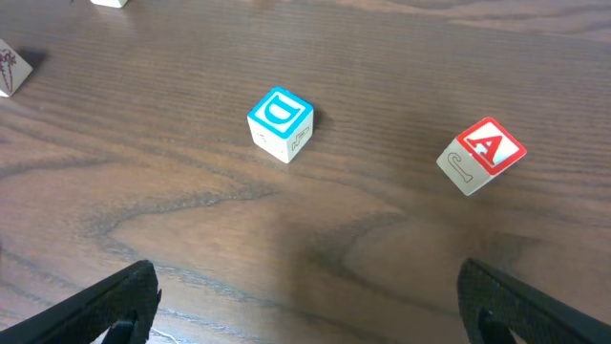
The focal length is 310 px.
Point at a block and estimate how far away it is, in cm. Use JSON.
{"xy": [484, 149], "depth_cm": 17.2}
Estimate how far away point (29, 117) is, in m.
0.22
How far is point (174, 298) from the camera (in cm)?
16.5
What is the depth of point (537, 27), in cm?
25.2
